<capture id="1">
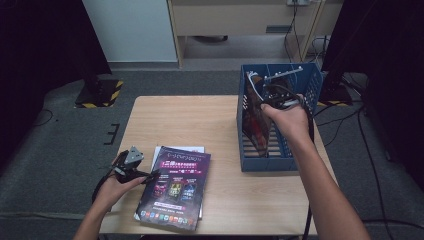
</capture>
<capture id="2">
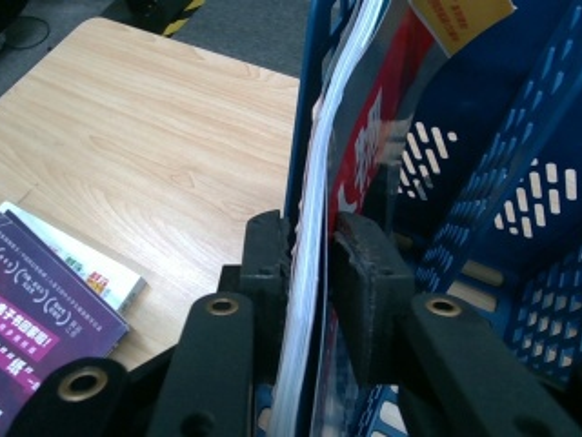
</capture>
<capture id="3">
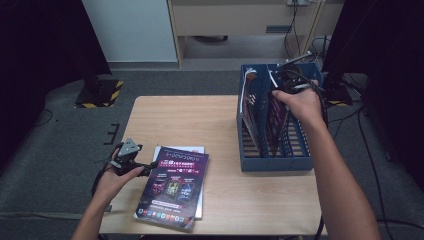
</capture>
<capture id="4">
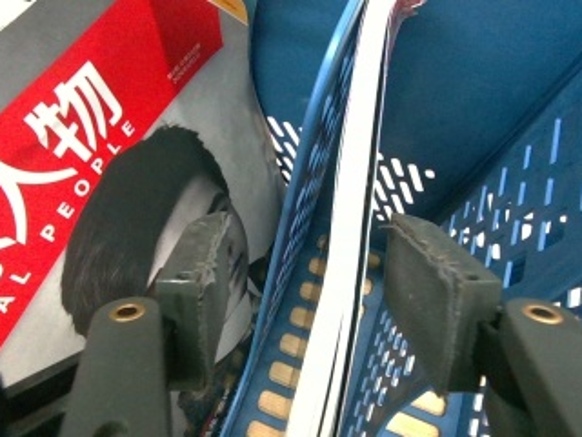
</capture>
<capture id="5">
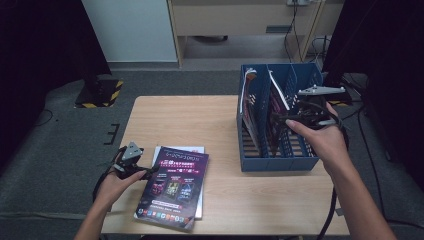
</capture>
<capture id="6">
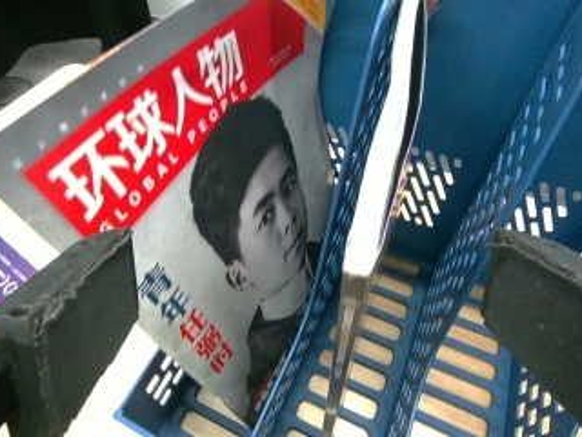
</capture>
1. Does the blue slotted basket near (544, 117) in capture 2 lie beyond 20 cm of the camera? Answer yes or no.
No.
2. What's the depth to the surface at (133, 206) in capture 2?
40.8 cm.
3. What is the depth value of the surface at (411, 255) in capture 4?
8.6 cm.
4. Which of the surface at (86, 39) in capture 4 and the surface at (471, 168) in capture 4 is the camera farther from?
The surface at (471, 168) in capture 4.
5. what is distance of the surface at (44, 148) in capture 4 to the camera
12.3 cm.
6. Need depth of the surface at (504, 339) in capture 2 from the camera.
32.7 cm.
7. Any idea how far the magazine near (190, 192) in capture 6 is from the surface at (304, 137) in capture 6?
12.3 cm.
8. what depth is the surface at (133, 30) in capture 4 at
13.4 cm.
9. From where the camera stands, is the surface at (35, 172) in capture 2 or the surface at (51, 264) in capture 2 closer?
The surface at (51, 264) in capture 2.
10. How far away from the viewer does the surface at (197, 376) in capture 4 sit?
7.4 cm.
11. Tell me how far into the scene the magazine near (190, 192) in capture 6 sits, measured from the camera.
20.7 cm.
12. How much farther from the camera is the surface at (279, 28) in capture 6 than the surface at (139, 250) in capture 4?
6.1 cm.
